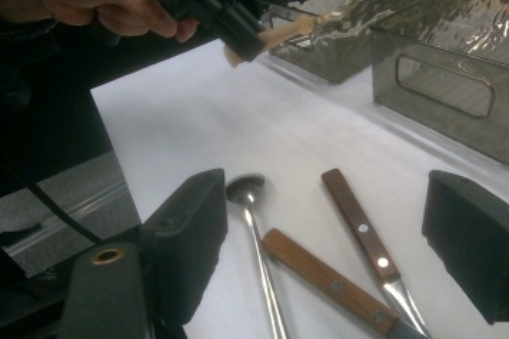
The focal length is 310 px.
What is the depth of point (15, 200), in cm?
131.7
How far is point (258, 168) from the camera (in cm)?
28.0
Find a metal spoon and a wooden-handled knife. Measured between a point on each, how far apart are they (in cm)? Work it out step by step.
Metal spoon: at (245, 186), depth ~ 25.3 cm
Wooden-handled knife: at (285, 249), depth ~ 20.3 cm
Difference in the image plane ~ 5.1 cm
Depth difference = 25.3 - 20.3 = 5.0 cm
Straight-line distance = sqrt(difference in the image plane**2 + depth difference**2) = sqrt(5.1**2 + 5.0**2) = 7.1 cm
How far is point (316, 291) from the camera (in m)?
0.19
